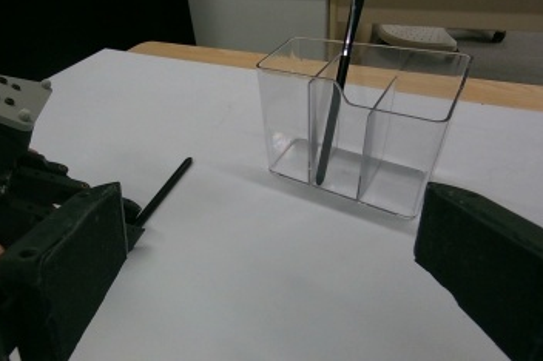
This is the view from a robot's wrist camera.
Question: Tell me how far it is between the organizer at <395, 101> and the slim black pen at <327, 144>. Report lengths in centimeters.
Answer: approximately 6.4 cm

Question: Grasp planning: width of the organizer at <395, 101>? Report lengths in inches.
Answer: approximately 4.8 in

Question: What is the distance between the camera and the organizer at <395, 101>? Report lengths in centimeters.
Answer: approximately 25.1 cm

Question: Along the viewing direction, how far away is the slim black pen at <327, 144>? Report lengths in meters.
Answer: approximately 0.244 m

